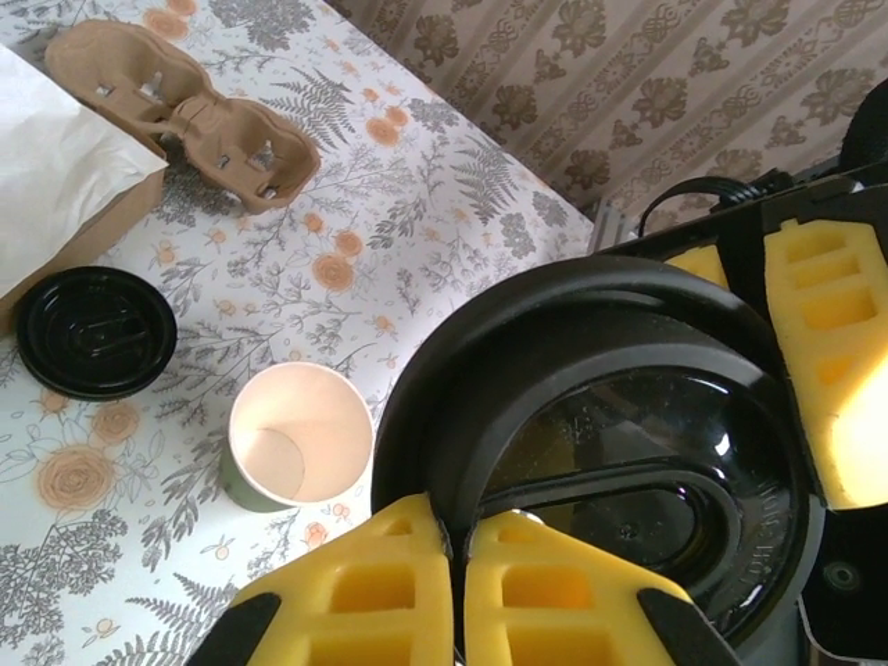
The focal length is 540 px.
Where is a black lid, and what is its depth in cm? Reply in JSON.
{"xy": [93, 326], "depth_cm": 36.4}
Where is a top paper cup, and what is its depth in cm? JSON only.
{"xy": [300, 426], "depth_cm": 40.1}
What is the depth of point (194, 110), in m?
0.46
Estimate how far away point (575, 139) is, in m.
0.77
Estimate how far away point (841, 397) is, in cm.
8.0
